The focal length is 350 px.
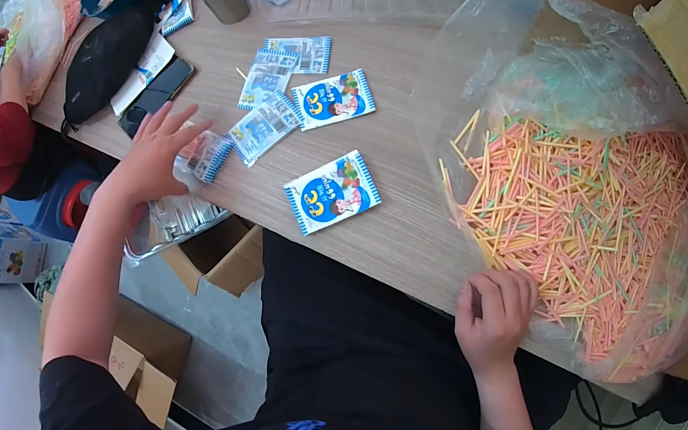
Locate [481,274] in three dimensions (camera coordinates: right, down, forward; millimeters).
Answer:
(158, 63, 366)

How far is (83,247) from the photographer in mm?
290

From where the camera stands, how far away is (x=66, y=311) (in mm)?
270

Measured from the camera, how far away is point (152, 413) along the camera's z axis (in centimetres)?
77.0

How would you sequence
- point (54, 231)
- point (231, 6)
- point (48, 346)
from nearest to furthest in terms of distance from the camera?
point (48, 346) → point (231, 6) → point (54, 231)

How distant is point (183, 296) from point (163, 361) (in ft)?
0.846

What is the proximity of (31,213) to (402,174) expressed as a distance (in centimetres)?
99.8

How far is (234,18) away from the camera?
0.501 meters

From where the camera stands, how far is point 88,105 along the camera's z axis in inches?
18.92

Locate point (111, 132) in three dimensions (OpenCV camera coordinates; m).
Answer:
(-0.405, -0.156, 0.501)

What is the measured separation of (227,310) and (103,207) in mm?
813

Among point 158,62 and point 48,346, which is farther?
point 158,62

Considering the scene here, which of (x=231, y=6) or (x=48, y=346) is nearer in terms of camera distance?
(x=48, y=346)

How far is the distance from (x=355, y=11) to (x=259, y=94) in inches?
7.68

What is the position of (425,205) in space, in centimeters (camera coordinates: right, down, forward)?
(10.3, -1.3, 42.6)

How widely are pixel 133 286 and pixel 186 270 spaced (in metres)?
0.425

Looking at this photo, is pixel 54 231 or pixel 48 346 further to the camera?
pixel 54 231

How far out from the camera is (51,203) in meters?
0.704

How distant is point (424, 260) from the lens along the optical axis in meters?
0.417

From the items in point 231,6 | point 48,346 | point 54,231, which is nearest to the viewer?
point 48,346

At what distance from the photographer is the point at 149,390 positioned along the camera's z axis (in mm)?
771

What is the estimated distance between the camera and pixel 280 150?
0.460 meters

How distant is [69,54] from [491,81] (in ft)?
2.889
